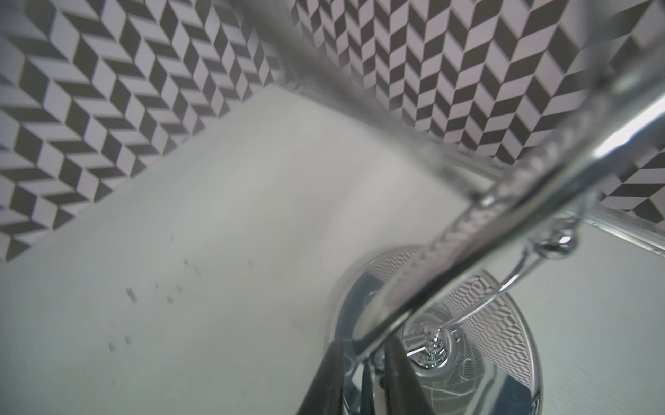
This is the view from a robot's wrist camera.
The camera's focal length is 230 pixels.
Depth estimate for the spot at pixel (596, 225), please. Give it in millimetres. Leave out the unit.
219
Is the separation between the spot at pixel (418, 174) and the camera under 500 mm? True or false?
true
Let me know the depth of the spot at pixel (225, 94). Give it in millimetres. Leave out the unit.
378
Could you estimate how far the spot at pixel (160, 79) is from the camera? Give it in millimetres. Leave out the unit.
307
How far is the spot at pixel (344, 200) from where the picture was taken? Give it in millimetres. Leave out the unit.
250
